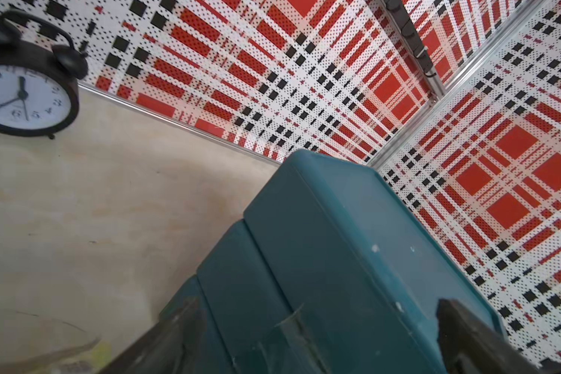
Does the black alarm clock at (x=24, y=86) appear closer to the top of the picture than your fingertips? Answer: yes
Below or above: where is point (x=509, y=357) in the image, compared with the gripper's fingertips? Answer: below
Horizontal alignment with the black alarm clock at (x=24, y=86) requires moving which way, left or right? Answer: left
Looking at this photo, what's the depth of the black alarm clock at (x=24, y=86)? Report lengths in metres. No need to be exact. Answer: 0.26
